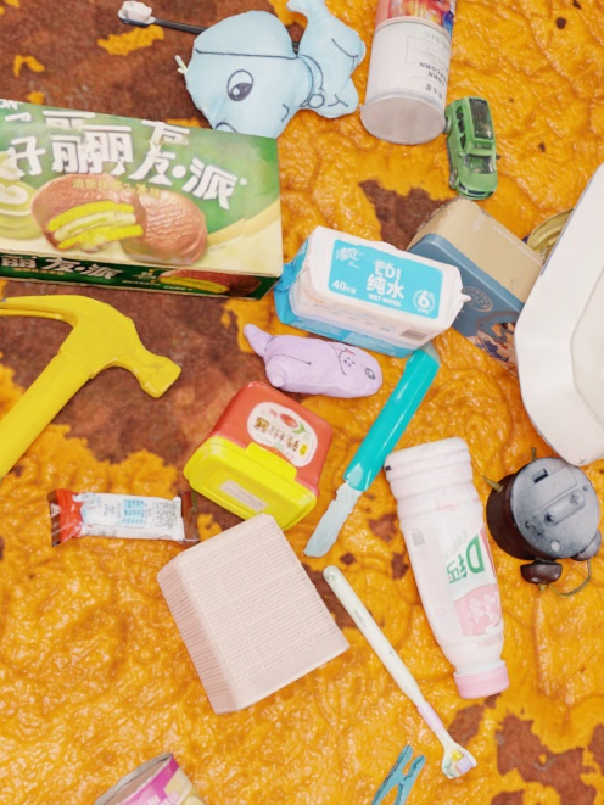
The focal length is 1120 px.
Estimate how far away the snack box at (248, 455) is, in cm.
82.0
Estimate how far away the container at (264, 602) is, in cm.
78.3
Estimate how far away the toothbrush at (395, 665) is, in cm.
85.3
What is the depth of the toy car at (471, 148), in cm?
97.4
